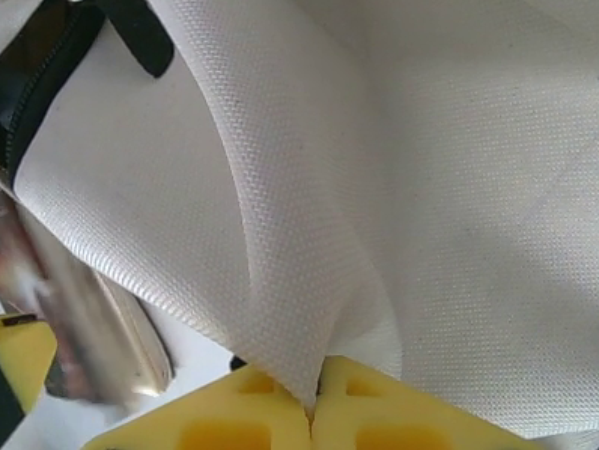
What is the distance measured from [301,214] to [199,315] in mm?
22

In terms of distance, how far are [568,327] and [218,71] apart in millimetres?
113

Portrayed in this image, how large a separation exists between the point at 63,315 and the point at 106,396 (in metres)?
0.053

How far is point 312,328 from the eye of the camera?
0.286ft

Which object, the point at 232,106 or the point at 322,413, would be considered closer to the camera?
the point at 322,413

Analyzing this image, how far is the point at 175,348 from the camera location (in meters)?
0.321

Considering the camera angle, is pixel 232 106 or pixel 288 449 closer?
pixel 288 449

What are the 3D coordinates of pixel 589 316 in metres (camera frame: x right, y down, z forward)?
(0.074, 0.023, 0.152)

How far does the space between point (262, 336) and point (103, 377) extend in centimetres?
28.7

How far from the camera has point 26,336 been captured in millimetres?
265

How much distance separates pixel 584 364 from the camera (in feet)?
0.494

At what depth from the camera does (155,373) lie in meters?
0.320

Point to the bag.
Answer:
[503,206]

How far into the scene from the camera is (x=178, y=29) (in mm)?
100

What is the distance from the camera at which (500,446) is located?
6.7 centimetres

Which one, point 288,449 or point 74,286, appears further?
point 74,286

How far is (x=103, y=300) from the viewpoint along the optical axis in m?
0.317

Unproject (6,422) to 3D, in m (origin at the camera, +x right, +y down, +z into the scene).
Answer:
(-0.117, 0.079, 0.244)
